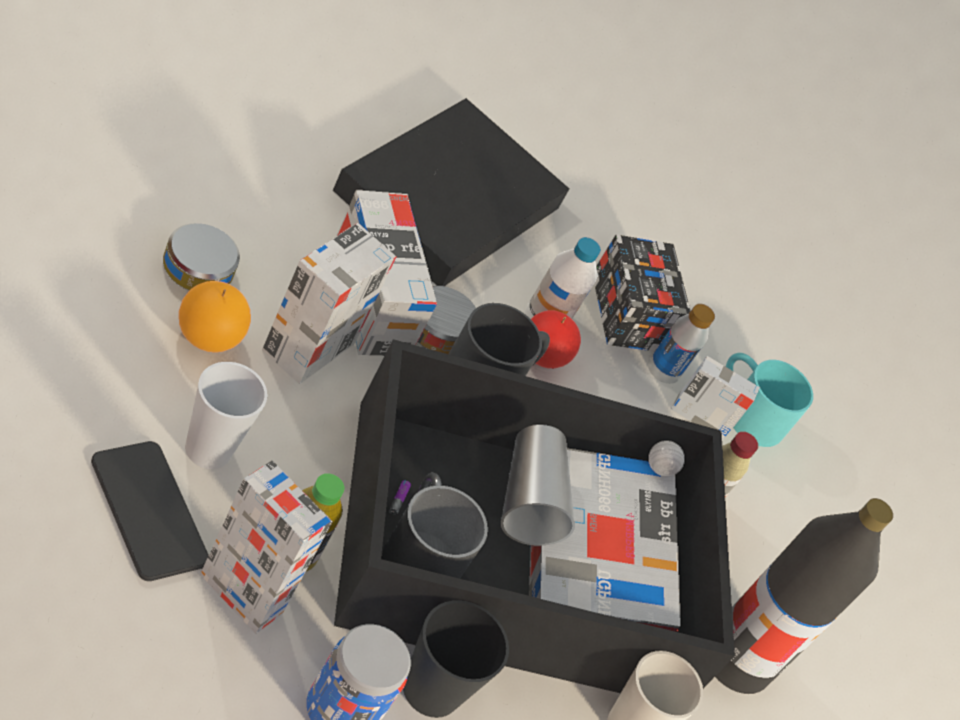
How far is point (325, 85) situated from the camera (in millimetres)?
2283

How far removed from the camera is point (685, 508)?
198.7 cm

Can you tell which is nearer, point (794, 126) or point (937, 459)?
point (937, 459)

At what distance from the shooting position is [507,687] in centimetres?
180.2

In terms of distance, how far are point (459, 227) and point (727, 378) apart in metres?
0.382

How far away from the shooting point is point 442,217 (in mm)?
2145

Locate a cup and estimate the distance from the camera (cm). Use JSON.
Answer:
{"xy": [539, 489], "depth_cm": 180.8}

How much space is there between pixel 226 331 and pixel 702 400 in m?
0.601

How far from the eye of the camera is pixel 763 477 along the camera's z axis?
2124 millimetres

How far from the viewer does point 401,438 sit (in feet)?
6.411

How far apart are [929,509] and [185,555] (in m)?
0.983

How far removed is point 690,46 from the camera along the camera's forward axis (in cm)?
263.7

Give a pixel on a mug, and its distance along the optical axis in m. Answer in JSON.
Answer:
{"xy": [440, 529], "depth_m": 1.869}

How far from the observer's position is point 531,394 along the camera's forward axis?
192.5cm

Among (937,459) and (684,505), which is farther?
(937,459)

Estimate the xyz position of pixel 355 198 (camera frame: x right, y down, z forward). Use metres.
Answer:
(-0.148, -0.192, 2.036)

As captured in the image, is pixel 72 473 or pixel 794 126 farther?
pixel 794 126

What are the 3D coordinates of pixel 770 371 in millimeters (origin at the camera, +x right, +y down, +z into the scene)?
(367, 15, 2166)

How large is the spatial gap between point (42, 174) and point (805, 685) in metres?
1.063
